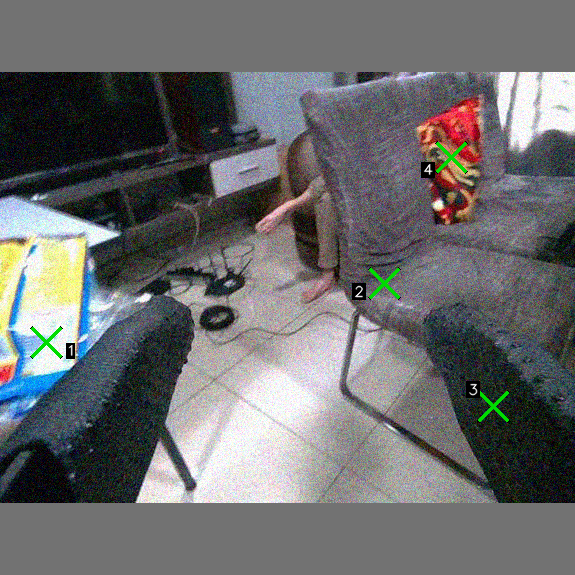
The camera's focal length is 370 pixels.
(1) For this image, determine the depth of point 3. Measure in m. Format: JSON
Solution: {"estimate_m": 0.075}
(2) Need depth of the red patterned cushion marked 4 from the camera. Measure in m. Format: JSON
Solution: {"estimate_m": 1.107}
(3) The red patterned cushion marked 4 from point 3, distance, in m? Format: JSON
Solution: {"estimate_m": 1.202}
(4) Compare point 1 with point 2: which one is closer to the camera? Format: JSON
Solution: {"estimate": "point 1"}
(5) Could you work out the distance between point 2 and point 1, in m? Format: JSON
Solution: {"estimate_m": 0.775}
